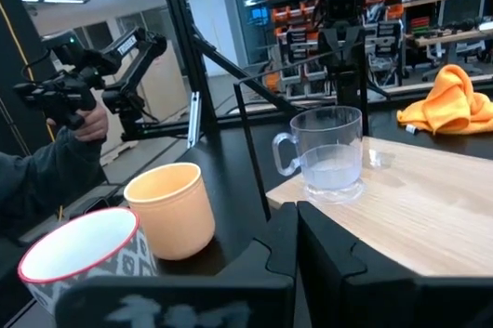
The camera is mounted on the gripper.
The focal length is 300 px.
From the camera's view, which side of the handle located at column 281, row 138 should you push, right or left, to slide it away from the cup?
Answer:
Left.
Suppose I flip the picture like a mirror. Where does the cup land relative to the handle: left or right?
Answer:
Right.
